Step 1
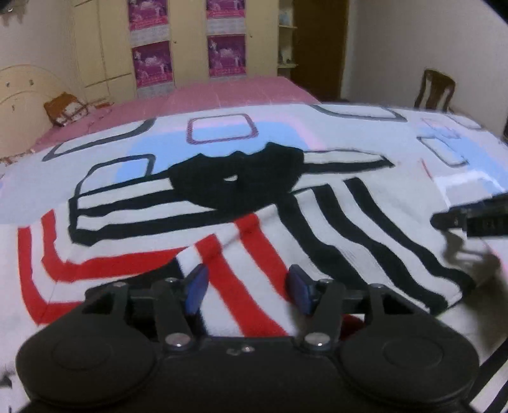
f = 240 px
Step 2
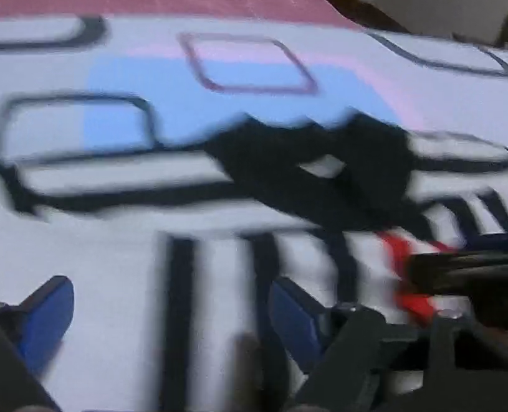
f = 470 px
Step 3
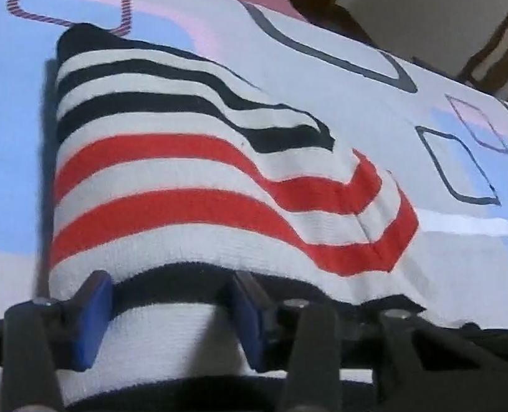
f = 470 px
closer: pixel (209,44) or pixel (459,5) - pixel (209,44)
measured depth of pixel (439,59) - 2.46 m
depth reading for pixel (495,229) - 0.43 m
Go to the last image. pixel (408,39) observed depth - 2.63 m
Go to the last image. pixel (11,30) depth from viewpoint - 0.29 m
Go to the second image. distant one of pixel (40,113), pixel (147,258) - pixel (40,113)
